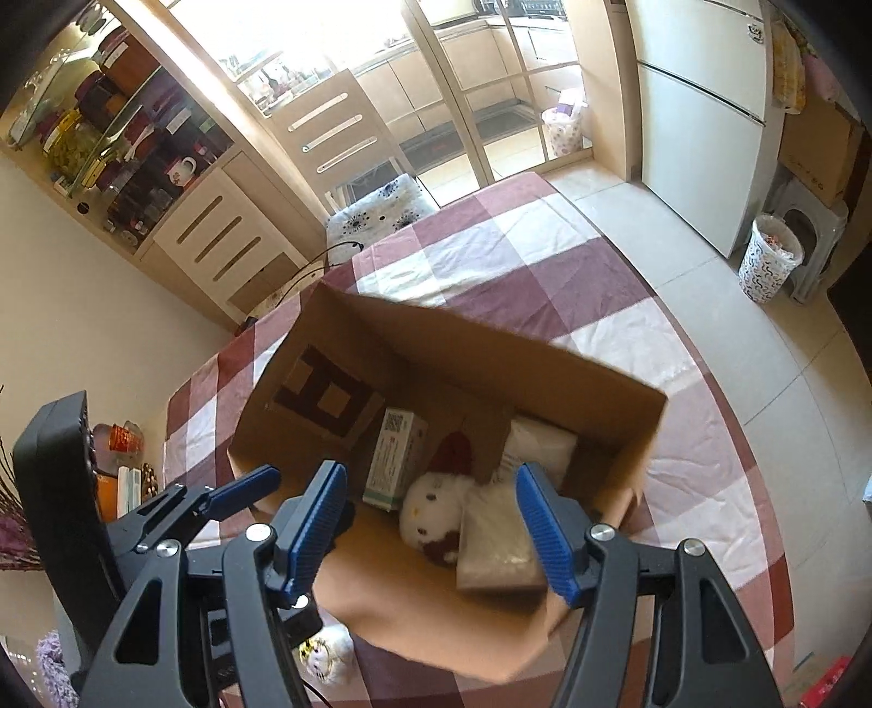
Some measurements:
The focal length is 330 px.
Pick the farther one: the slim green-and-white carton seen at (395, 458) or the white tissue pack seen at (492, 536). the slim green-and-white carton
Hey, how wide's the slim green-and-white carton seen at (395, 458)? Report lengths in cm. roughly 4.5 centimeters
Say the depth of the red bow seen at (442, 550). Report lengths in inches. roughly 9.2 inches
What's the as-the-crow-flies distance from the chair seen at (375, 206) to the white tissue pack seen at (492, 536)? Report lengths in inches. roughly 43.6 inches
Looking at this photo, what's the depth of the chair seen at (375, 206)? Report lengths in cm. roughly 104.3 centimeters
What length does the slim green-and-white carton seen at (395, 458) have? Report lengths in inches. roughly 3.6 inches
